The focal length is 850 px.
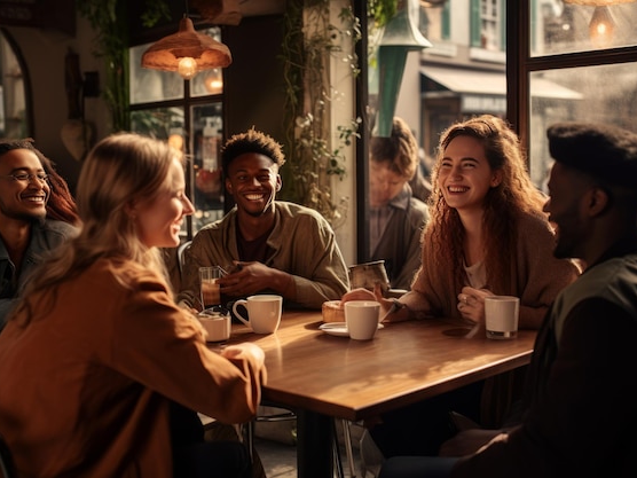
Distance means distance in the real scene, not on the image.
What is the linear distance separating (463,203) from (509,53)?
1.12 metres

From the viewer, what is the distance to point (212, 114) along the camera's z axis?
5.15 meters

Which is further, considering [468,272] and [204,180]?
[204,180]

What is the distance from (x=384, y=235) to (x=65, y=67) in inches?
123

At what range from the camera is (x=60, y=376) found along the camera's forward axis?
169 centimetres

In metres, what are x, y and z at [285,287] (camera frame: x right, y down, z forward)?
(-0.11, 0.16, 2.82)

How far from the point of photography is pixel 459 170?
2.62m

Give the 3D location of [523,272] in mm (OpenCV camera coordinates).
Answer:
(601, 98, 2509)

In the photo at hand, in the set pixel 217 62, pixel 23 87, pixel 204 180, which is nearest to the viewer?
pixel 217 62

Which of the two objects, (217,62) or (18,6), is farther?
(18,6)

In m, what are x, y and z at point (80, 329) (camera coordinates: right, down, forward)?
(-0.47, 0.18, 1.68)

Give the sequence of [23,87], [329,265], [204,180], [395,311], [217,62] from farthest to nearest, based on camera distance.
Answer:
1. [23,87]
2. [204,180]
3. [217,62]
4. [329,265]
5. [395,311]

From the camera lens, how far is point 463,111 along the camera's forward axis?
9.20 meters

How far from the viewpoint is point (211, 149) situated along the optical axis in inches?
206

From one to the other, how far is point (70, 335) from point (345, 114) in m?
2.68

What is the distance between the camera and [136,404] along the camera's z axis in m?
1.75

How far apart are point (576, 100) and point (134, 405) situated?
7.77 feet

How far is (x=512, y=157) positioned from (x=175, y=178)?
1.21m

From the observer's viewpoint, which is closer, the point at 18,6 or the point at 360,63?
the point at 360,63

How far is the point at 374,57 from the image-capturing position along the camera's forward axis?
4.25 metres

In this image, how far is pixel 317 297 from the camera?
2.88 m

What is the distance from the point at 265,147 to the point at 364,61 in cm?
117

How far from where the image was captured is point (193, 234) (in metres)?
5.34
